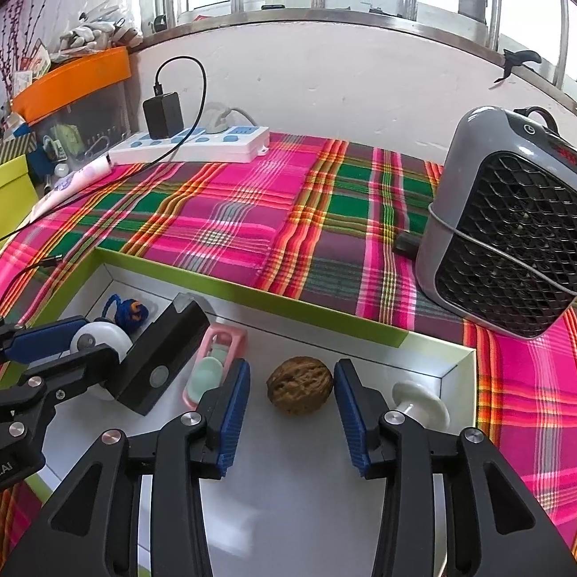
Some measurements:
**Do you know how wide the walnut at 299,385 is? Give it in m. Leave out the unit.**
0.028

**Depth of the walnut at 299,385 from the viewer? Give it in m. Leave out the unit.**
0.111

